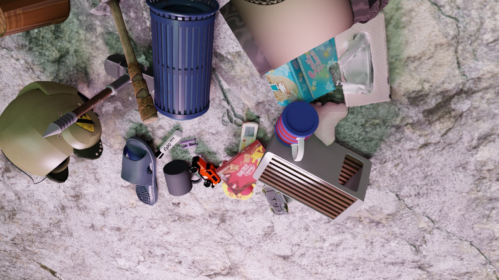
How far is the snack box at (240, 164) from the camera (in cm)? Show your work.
Opposite edges: (222, 180), (265, 149)
Physical size across the view ≈ 13.5 cm
Size in pixels = √((265 − 222)² + (180 − 149)²) = 53 px
Focal length ≈ 360 px
Depth = focal length × physical size ÷ size in pixels = 360 × 13.5 ÷ 53 = 91.7 cm
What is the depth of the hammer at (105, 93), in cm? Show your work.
Opposite edges: (43, 134), (155, 118)
Physical size across the view ≈ 24.4 cm
Size in pixels = √((155 − 43)² + (134 − 118)²) = 113 px
Depth = focal length × physical size ÷ size in pixels = 360 × 24.4 ÷ 113 = 77.7 cm
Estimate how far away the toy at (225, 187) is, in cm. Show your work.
Opposite edges: (219, 165), (253, 192)
Physical size across the view ≈ 11.9 cm
Size in pixels = √((253 − 219)² + (192 − 165)²) = 43 px
Depth = focal length × physical size ÷ size in pixels = 360 × 11.9 ÷ 43 = 99.6 cm
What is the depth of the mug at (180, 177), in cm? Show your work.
Opposite edges: (167, 163), (189, 191)
Physical size across the view ≈ 10.3 cm
Size in pixels = √((189 − 167)² + (191 − 163)²) = 36 px
Depth = focal length × physical size ÷ size in pixels = 360 × 10.3 ÷ 36 = 103.0 cm
